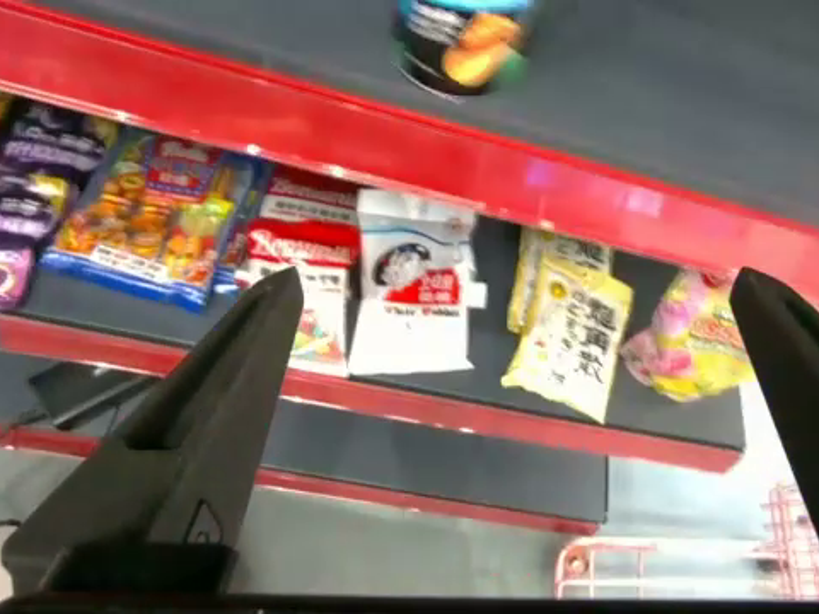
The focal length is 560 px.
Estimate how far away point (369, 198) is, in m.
0.661
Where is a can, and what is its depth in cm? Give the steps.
Pixel: (463, 34)
Endpoints: (401, 48), (521, 48)
Span in the image = 521 - 401 = 120 px
Physical span ≈ 5.6 cm
Distance from the camera = focal length × physical span / span in the image = 560 × 5.6 / 120 = 26.1 cm
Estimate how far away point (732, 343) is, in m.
0.635
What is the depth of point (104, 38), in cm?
24.1
